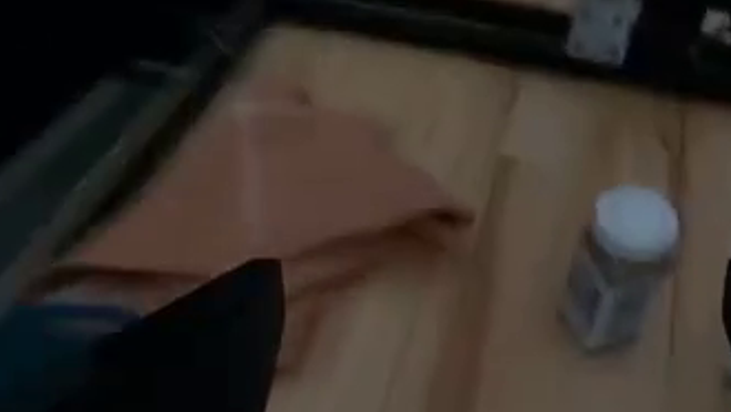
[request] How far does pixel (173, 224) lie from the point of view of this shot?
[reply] Around 49.8 cm.
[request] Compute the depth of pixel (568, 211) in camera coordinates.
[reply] 52.1 cm from the camera.
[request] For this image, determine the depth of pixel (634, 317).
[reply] Around 41.4 cm.
